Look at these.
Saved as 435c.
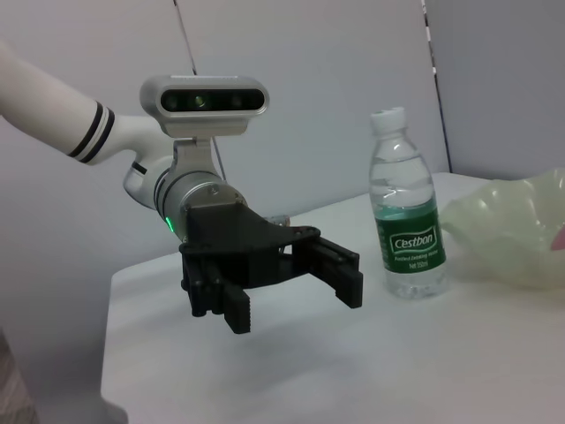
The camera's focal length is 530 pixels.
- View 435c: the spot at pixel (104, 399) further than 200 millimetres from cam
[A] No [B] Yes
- B
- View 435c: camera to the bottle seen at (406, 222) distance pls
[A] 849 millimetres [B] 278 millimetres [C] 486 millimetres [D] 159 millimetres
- C
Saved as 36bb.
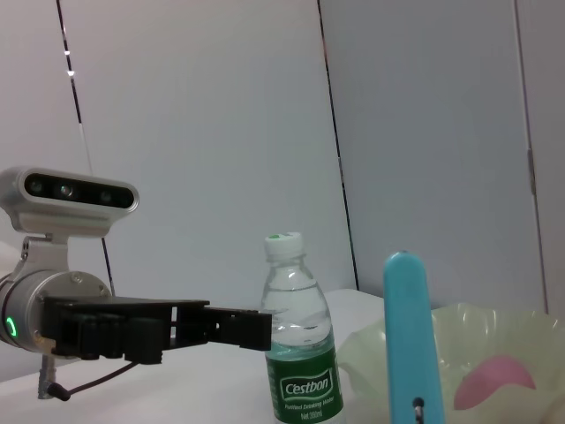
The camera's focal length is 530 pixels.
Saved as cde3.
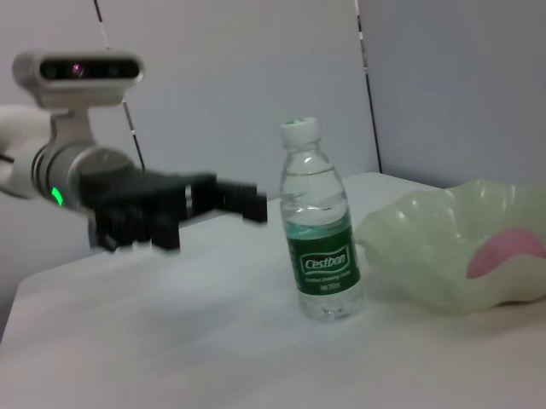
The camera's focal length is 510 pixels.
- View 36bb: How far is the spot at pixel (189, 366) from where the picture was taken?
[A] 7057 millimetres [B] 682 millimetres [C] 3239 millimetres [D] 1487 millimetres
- B
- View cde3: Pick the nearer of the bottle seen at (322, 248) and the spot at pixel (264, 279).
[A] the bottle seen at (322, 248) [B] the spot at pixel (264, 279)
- A
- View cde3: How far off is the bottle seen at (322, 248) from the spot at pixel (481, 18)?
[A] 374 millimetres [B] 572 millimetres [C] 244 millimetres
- A
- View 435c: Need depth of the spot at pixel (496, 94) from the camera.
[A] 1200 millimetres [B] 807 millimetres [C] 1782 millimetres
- B
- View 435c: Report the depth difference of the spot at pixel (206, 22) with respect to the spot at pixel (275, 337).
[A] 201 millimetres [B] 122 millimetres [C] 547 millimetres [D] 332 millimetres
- D
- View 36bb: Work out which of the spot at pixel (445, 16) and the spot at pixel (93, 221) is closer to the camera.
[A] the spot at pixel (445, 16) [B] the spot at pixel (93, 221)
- B
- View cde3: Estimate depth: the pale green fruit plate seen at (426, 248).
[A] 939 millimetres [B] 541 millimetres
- B
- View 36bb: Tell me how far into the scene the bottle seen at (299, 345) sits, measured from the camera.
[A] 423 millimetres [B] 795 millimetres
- A
